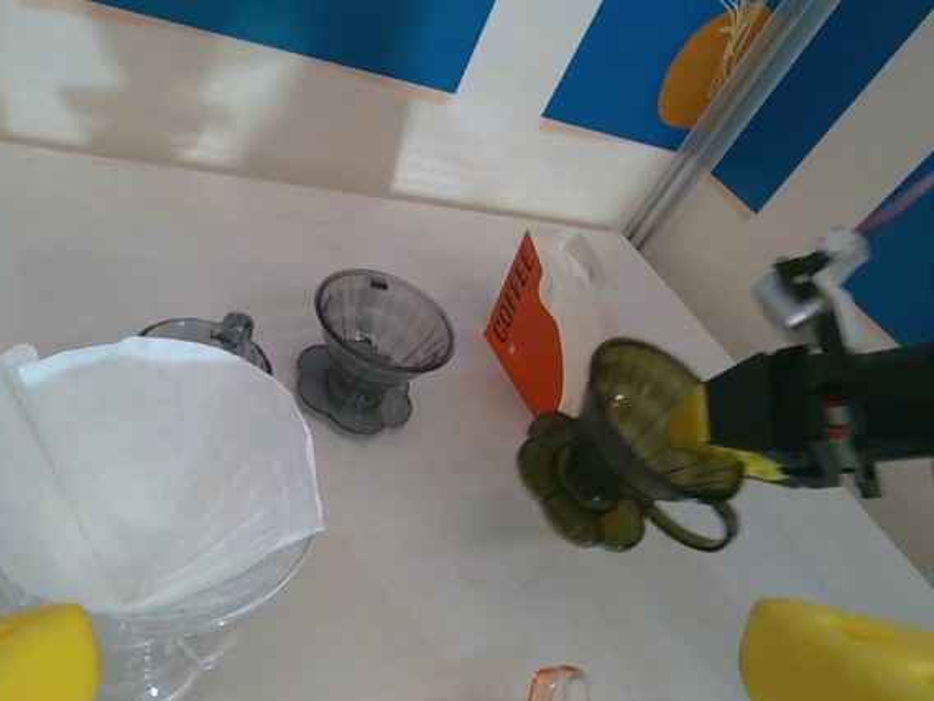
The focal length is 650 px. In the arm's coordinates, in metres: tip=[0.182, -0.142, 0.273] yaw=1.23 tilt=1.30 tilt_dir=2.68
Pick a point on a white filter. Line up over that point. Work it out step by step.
White filter: at (138, 468)
Spot straight below the gripper: below the image
Error right in the image ≈ -0.060 m
Error up in the image ≈ 0.108 m
Image right, in the arm's axes = (cos(yaw), sin(yaw)) = (cos(1.23), sin(1.23)) = (0.334, 0.942)
Image up, in the arm's axes = (-sin(yaw), cos(yaw)) = (-0.942, 0.334)
Move = error right × image right + error up × image up = -0.060 × (0.334, 0.942) + 0.108 × (-0.942, 0.334) = (-0.122, -0.020) m
Goal = tip + move = (0.182, -0.142) + (-0.122, -0.020) = (0.060, -0.162) m
Distance to move = √((-0.122)² + (-0.020)²) = 0.124 m
Lined up already (within 0.02 m)? 0.124 ≥ 0.02, so no
